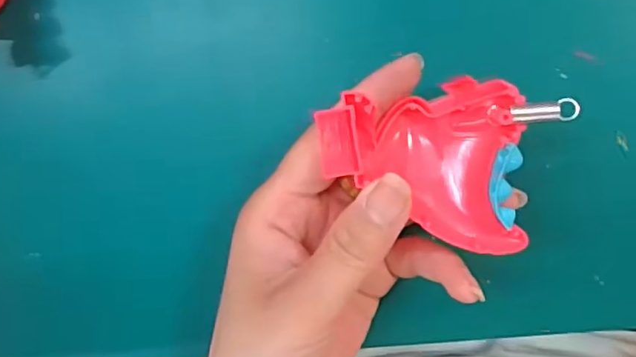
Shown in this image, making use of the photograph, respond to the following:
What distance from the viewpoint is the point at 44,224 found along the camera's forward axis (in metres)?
0.60

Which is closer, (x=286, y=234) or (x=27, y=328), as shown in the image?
(x=286, y=234)

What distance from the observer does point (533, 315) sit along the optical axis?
0.24 metres

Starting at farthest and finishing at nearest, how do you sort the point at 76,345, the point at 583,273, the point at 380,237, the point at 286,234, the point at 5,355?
1. the point at 76,345
2. the point at 5,355
3. the point at 583,273
4. the point at 286,234
5. the point at 380,237

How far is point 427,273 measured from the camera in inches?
8.54

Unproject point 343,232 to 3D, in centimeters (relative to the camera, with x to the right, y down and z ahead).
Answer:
(0.9, 1.8, 19.2)

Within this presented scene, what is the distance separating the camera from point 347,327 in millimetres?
234

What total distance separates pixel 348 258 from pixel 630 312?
13.5 centimetres

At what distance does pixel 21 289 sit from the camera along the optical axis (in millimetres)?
590

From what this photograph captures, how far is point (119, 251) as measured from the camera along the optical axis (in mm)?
678

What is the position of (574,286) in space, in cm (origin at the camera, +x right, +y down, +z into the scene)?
(10.8, 4.5, 24.0)

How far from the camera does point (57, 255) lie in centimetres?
62.0

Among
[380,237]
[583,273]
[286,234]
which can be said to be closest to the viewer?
[380,237]

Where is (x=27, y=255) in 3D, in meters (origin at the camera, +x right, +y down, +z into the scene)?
(-0.294, 0.077, 0.586)

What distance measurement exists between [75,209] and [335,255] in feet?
1.69

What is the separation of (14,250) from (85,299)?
111 mm

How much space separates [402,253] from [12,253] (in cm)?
48.2

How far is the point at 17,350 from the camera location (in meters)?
0.58

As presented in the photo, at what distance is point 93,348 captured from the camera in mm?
667

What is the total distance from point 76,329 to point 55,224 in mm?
128

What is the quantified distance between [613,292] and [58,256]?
555 millimetres

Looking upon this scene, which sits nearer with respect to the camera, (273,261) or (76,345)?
(273,261)

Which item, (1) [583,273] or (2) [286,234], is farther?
(1) [583,273]
